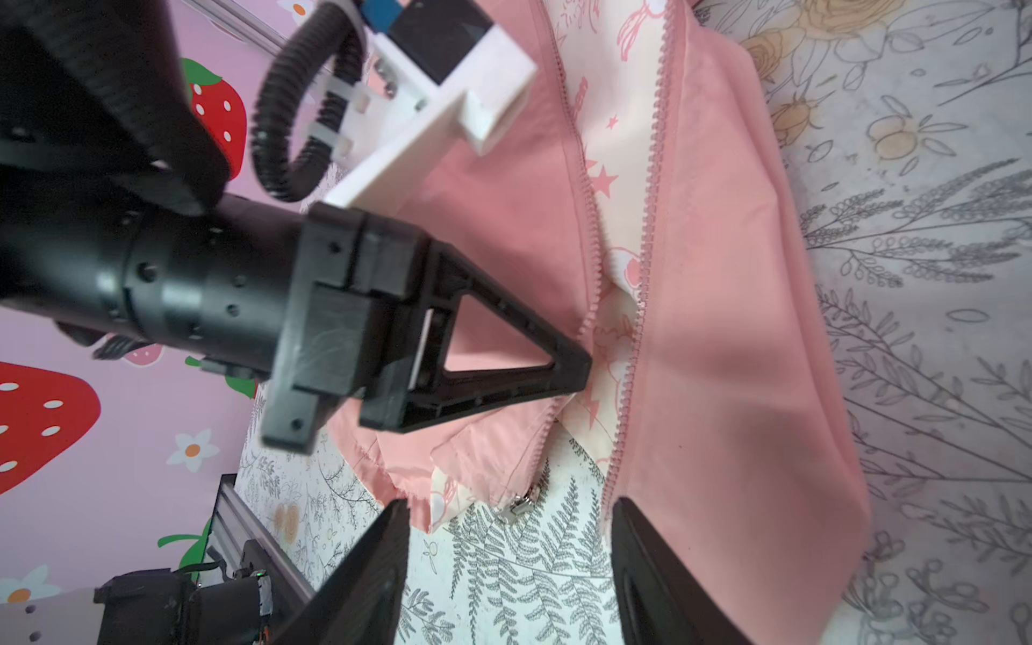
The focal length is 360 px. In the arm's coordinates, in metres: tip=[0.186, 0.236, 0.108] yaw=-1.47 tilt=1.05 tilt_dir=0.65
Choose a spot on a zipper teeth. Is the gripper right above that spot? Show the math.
Zipper teeth: at (661, 128)
Going straight down, the gripper lands at: (652, 496)
Error right in the picture ≈ 0.045 m
Error up in the picture ≈ 0.125 m
Picture right, in the arm's axes = (cos(yaw), sin(yaw)) = (cos(-1.47), sin(-1.47)) = (0.101, -0.995)
Picture up, in the arm's axes = (-sin(yaw), cos(yaw)) = (0.995, 0.101)
Move = error right × picture right + error up × picture up = 0.045 × (0.101, -0.995) + 0.125 × (0.995, 0.101) = (0.129, -0.032) m
Target = tip + move = (0.186, 0.236) + (0.129, -0.032) = (0.315, 0.204) m
Length of the move = √(0.129² + (-0.032)²) = 0.133 m
Lined up (within 0.02 m)? 0.133 ≥ 0.02, so no
